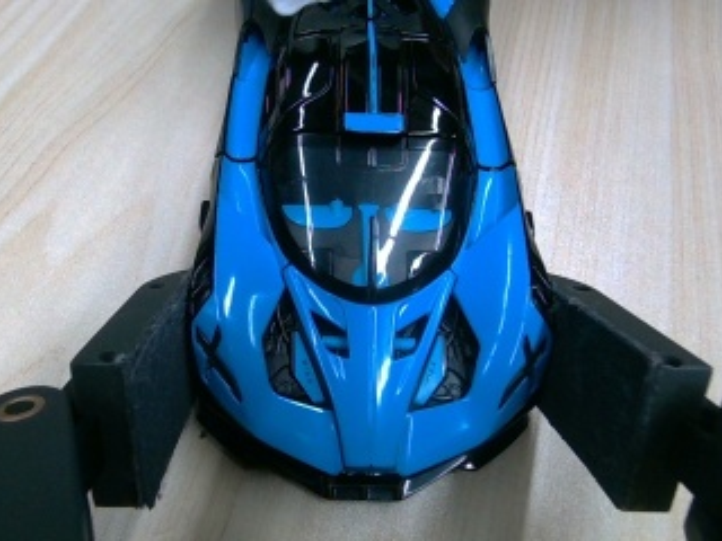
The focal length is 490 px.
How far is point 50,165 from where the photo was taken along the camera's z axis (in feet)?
0.40

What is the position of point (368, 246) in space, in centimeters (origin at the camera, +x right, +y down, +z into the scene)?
(0.1, -0.4, 9.3)

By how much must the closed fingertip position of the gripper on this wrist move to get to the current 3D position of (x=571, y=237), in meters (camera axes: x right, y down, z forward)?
(0.054, -0.016, 0.016)

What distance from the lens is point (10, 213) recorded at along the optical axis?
115 mm

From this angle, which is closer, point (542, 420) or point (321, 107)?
point (321, 107)

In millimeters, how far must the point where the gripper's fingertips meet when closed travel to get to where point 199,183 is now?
53

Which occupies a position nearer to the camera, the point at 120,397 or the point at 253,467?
the point at 120,397

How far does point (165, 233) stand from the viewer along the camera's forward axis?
11.8 centimetres

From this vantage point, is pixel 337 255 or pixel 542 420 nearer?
pixel 337 255

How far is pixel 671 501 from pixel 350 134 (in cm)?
7.3

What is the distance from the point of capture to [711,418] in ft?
0.22

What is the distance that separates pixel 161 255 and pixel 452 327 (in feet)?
0.23

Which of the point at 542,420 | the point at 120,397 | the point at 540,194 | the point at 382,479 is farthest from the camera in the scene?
the point at 540,194

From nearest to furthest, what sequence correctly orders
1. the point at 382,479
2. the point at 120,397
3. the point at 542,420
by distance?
the point at 120,397, the point at 382,479, the point at 542,420

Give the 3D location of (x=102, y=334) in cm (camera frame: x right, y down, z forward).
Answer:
(-3.6, 0.9, 6.5)

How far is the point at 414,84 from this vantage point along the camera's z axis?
0.09 meters

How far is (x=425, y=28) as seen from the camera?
95 mm

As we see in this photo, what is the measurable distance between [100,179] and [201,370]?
2.91 inches

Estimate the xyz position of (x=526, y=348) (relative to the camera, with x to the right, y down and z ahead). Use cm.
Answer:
(2.6, 1.2, 8.0)

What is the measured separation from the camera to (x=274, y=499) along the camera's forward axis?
9.5 centimetres

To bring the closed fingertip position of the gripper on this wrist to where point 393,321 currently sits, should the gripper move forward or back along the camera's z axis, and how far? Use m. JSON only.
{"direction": "back", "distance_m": 0.025}

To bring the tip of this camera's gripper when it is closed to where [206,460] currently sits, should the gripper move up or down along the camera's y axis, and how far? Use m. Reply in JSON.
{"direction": "down", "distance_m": 0.031}

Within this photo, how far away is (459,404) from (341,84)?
0.06 m

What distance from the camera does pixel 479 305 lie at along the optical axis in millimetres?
90

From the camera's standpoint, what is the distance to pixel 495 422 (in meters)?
0.09

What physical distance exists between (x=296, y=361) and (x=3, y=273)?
0.262ft

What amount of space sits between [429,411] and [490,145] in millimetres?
51
